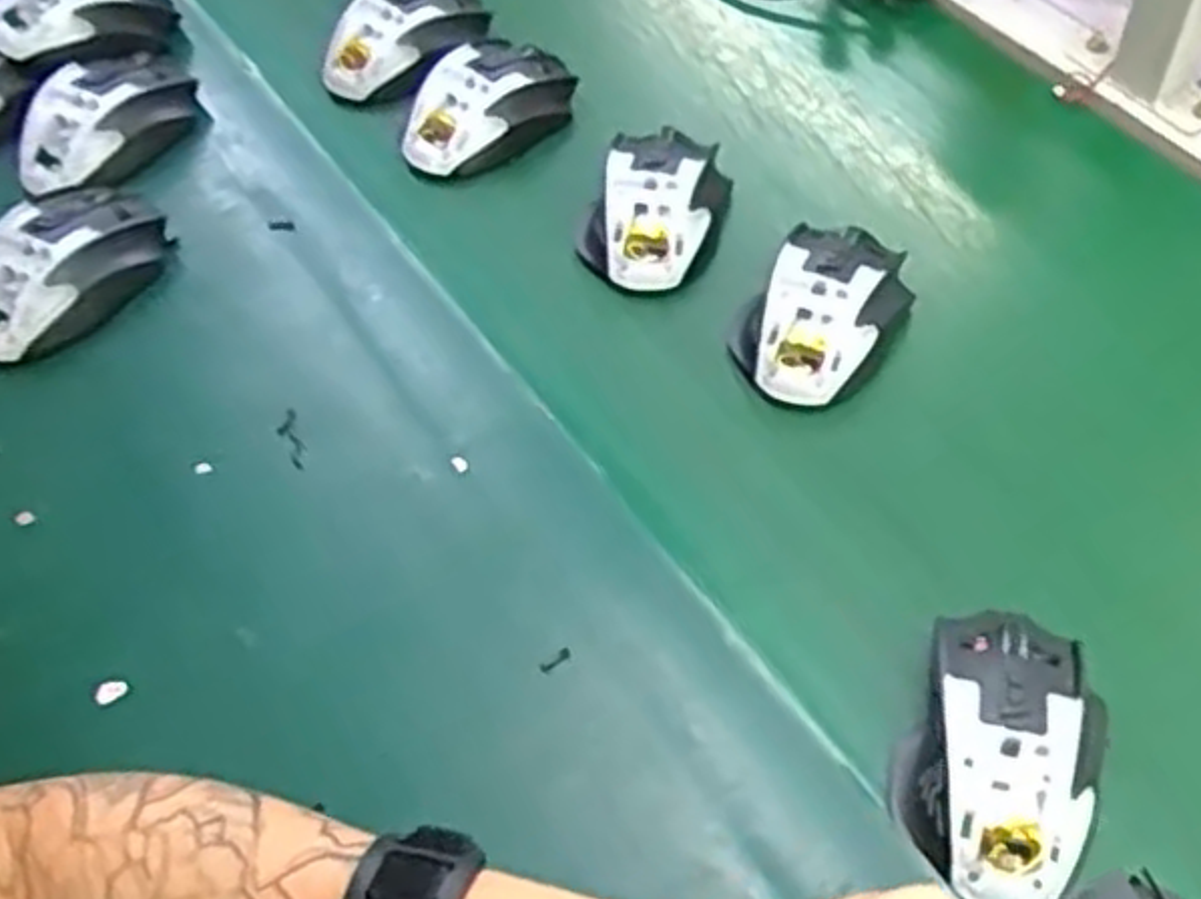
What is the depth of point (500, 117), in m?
0.725
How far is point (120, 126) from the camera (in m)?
0.710
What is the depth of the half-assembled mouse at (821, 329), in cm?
63.2
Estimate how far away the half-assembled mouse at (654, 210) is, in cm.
68.9
